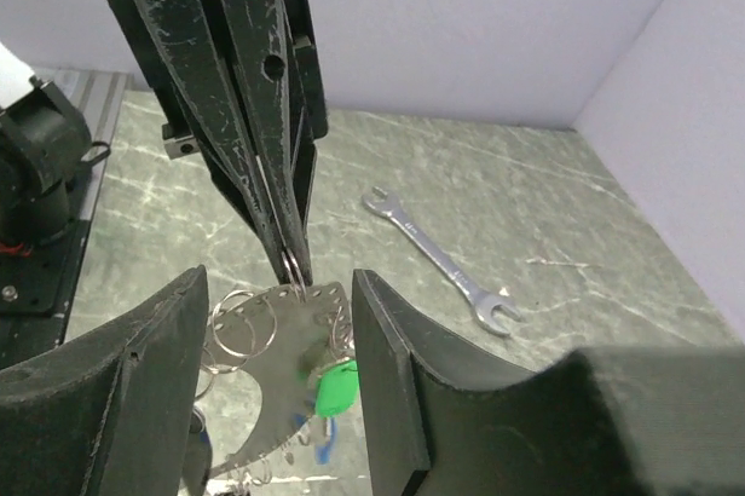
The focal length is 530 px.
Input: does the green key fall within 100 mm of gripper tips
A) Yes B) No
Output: A
